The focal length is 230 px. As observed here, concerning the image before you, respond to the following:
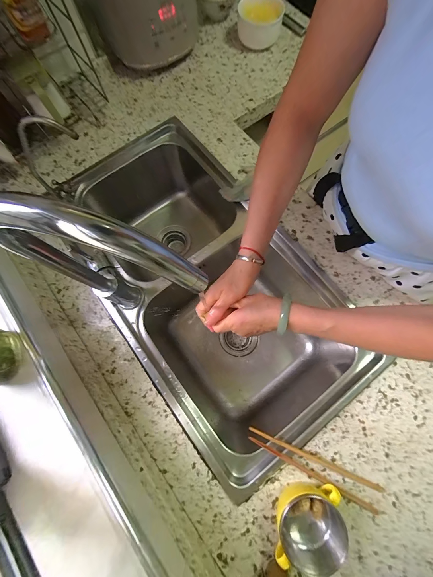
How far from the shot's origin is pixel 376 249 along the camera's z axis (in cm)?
39.1

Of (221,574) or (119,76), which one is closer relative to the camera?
(221,574)

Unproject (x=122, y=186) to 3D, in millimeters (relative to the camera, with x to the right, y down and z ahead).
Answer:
(-251, -272, 626)

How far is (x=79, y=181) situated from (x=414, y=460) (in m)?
0.873

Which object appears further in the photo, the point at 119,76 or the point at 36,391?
the point at 119,76

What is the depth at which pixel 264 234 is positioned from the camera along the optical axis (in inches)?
14.36

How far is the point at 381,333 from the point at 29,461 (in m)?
0.495

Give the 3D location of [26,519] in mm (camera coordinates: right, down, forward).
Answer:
(-245, 298, 301)

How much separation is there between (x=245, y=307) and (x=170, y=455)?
296 mm

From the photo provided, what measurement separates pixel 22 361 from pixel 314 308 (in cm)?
43.7

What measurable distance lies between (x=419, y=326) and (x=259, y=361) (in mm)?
422

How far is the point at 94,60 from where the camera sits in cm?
61.3

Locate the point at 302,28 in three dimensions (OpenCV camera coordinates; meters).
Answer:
(0.250, -0.757, 0.680)

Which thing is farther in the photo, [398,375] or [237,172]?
[237,172]

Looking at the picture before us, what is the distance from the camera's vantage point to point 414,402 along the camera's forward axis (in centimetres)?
42.6

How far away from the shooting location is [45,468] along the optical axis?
318 mm

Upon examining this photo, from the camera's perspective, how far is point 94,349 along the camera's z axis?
46.0 cm

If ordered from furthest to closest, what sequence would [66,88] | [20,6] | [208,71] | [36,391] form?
1. [208,71]
2. [66,88]
3. [20,6]
4. [36,391]

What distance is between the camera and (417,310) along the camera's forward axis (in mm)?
293

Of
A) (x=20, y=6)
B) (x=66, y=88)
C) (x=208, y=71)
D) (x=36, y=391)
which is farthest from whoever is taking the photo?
(x=208, y=71)

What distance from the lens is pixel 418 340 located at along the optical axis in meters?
0.274

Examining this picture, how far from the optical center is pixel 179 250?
2.690ft

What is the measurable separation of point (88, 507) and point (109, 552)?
0.185 feet
